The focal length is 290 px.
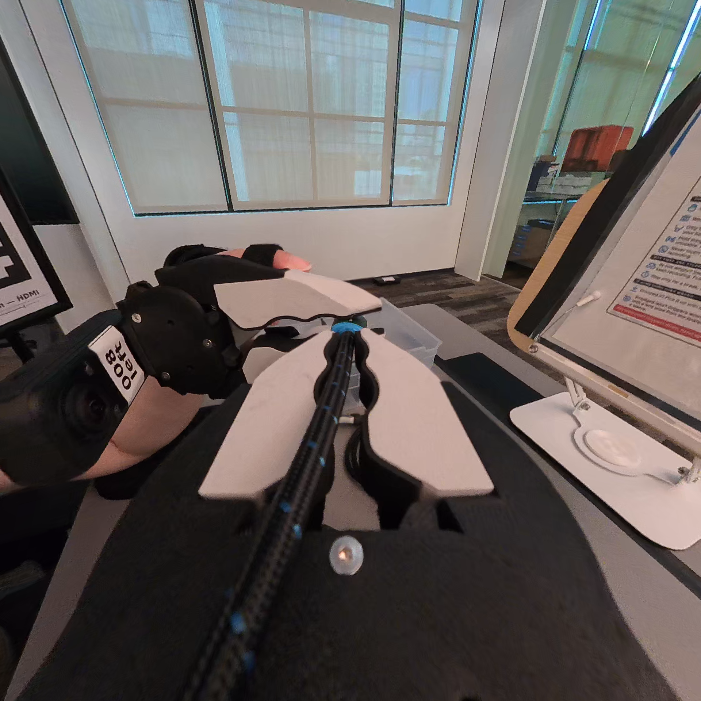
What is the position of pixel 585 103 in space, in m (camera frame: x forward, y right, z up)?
(3.280, 2.621, 2.759)

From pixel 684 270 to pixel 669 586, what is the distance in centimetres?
30.9

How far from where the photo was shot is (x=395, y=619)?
0.043 metres

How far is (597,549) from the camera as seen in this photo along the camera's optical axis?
31.4 cm

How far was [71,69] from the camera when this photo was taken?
1808mm

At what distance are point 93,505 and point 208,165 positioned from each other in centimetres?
269.2

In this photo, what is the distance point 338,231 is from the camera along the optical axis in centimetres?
289.1

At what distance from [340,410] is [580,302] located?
1.296 feet

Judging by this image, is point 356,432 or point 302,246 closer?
point 356,432

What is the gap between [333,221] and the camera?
2833mm

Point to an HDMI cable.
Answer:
(303, 474)

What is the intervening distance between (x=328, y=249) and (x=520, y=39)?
7.549 feet

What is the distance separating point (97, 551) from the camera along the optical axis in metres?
0.310

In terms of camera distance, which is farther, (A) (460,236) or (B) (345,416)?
(A) (460,236)

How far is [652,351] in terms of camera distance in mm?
301

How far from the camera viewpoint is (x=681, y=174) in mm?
297

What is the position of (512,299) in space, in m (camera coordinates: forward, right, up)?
(2.866, 1.578, 0.496)

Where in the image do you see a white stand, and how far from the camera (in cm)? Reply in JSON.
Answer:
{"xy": [606, 466], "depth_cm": 39.1}
